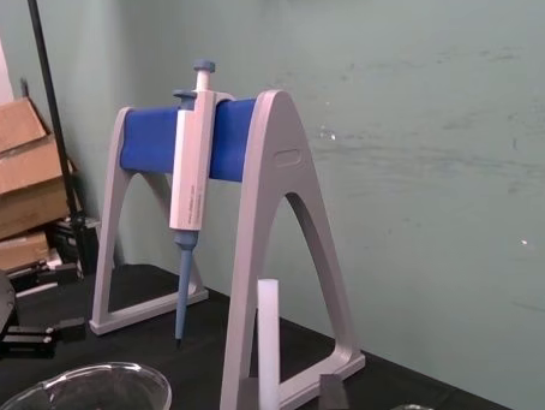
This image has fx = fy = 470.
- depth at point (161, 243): 1460 millimeters
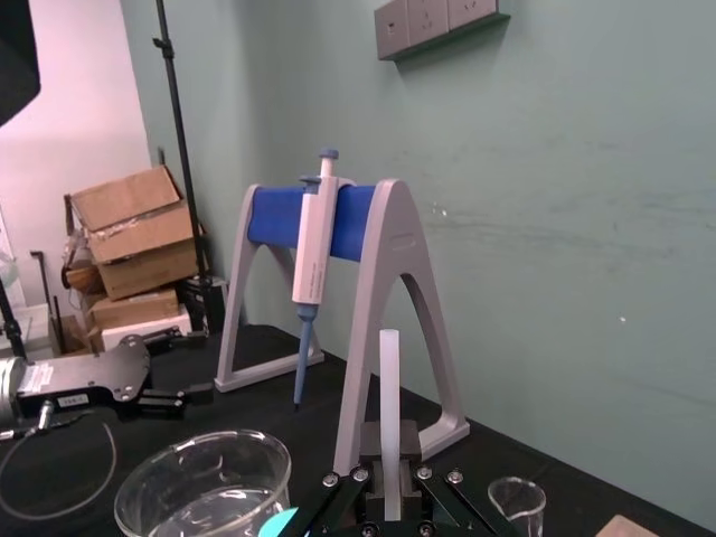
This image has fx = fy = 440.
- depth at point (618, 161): 562 millimeters
